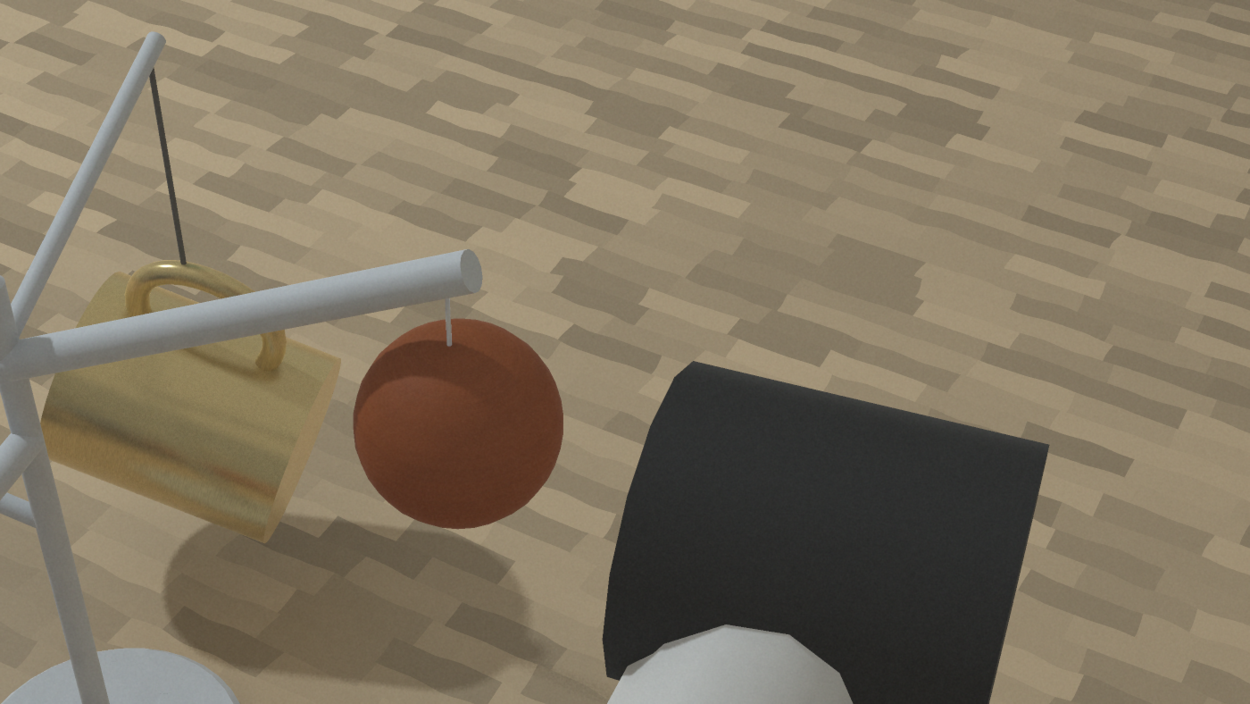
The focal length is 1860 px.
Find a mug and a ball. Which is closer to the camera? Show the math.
Mug: at (193, 409), depth ~ 76.0 cm
Ball: at (458, 423), depth ~ 55.9 cm
Depths: 55.9 < 76.0
Answer: ball
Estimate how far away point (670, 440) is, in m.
0.34
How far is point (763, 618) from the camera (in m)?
0.33
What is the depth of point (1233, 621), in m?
0.84
